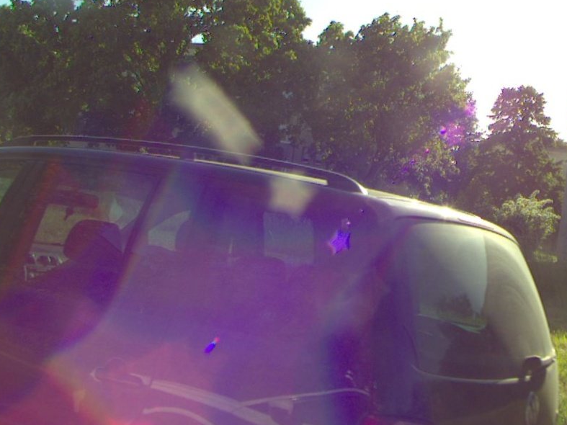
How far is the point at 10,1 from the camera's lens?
38836mm

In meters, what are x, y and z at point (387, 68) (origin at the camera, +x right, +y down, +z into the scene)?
(6.23, -8.34, 42.04)

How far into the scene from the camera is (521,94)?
167 feet

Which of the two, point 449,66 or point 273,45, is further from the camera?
point 449,66

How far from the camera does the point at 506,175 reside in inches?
1970

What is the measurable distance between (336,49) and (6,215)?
4178 cm

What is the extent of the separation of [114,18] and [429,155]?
62.5ft

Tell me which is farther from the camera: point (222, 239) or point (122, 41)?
point (122, 41)

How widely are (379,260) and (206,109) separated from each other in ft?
126

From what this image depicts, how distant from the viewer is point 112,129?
44.5 m

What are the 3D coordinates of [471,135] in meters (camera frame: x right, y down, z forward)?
(15.65, -6.22, 57.57)

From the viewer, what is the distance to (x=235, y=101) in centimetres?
3710

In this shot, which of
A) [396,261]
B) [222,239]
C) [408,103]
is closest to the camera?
[396,261]

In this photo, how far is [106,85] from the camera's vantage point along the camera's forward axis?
37045 millimetres

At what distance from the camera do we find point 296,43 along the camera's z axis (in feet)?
148

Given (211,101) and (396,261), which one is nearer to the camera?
(396,261)

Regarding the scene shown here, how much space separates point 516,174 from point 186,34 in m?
25.1

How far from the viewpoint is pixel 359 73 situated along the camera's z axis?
42.4 m

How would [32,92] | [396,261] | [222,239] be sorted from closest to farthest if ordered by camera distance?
[396,261] → [222,239] → [32,92]

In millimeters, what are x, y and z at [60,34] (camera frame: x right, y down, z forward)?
(-10893, -8517, 36781)

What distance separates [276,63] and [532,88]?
22511 mm

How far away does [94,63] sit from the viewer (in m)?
35.8

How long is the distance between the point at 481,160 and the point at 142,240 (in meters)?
51.9
